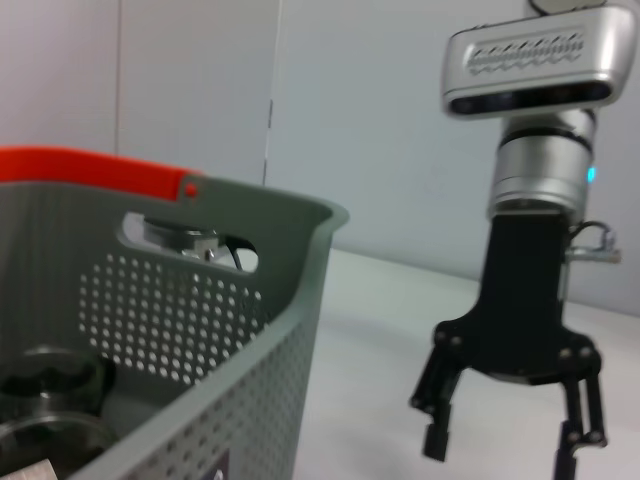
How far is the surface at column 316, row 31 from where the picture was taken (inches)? 34.6 in
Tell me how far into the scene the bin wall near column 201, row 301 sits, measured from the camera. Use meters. 0.433 m
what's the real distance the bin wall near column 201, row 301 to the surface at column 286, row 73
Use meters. 0.564 m
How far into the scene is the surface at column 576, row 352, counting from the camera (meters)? 0.335 m
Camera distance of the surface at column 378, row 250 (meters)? 0.923 m
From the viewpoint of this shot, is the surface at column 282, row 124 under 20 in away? no
